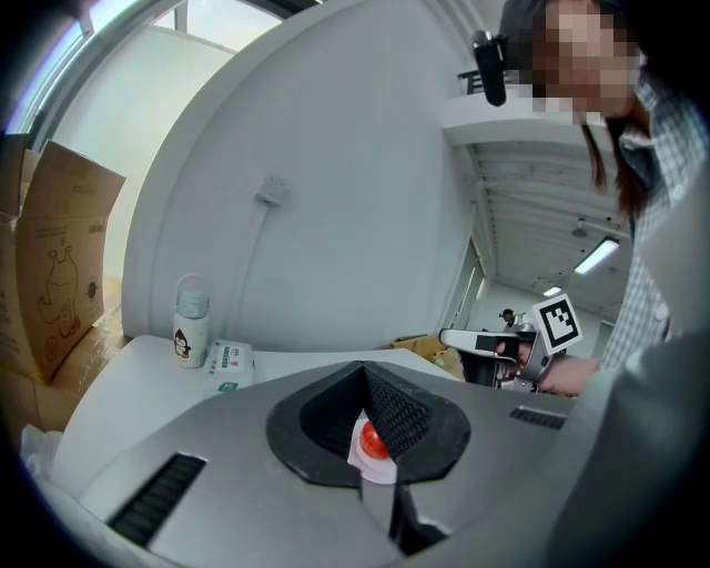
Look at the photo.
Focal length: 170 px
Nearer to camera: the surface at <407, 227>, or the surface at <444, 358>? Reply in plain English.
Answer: Between the surface at <407, 227> and the surface at <444, 358>, the one more in the foreground is the surface at <407, 227>.
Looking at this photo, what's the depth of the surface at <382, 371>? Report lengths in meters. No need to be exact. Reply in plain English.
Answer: The range from the camera to the surface at <382, 371> is 0.09 m.
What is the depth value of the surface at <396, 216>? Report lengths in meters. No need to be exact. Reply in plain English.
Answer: The surface at <396, 216> appears at a camera distance of 0.85 m.
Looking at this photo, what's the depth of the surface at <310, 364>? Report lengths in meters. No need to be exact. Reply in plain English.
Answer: The scene depth at the surface at <310, 364> is 0.51 m.
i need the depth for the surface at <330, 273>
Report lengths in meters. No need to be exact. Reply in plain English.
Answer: In camera coordinates, the surface at <330, 273> has a depth of 0.68 m.
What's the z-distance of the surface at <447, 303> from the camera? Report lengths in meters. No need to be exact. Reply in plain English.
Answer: The estimated depth of the surface at <447, 303> from the camera is 1.78 m.
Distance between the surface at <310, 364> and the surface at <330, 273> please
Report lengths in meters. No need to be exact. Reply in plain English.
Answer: As the crow flies, the surface at <310, 364> to the surface at <330, 273> is 0.36 m.
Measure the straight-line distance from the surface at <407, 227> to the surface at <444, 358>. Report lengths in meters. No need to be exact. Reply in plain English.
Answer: A string stretched from the surface at <407, 227> to the surface at <444, 358> would measure 1.66 m.
